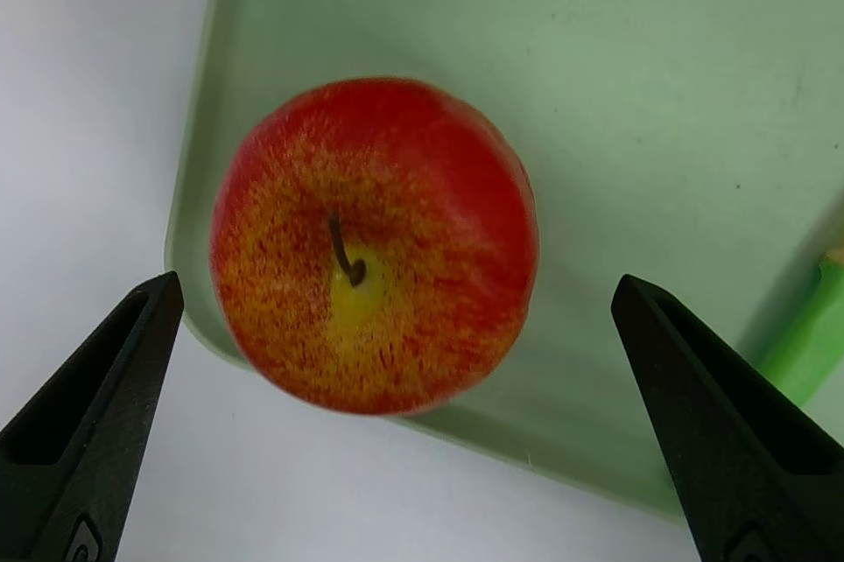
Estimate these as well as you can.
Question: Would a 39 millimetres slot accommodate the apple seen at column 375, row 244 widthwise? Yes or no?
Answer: no

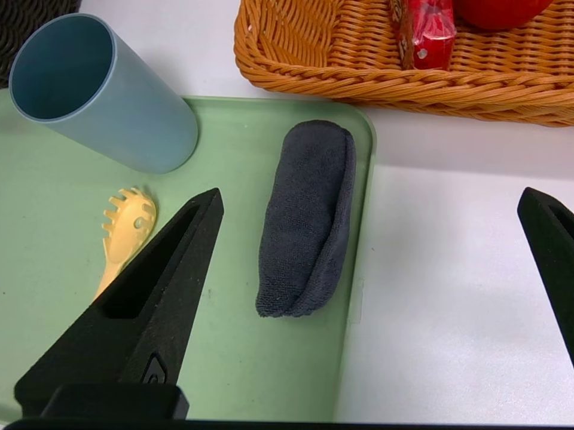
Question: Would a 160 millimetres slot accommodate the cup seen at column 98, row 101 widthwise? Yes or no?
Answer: yes

